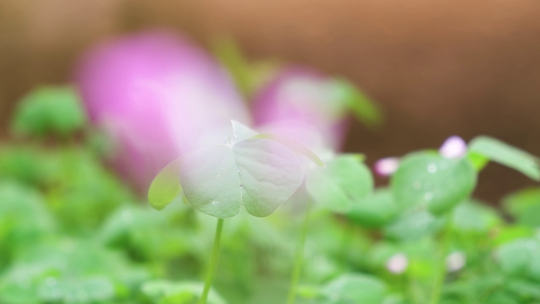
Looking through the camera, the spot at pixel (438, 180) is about 11cm away.
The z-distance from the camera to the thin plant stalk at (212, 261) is 10cm.
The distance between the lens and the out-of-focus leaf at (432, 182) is 11cm.
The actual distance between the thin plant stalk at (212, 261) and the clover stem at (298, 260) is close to 2cm.
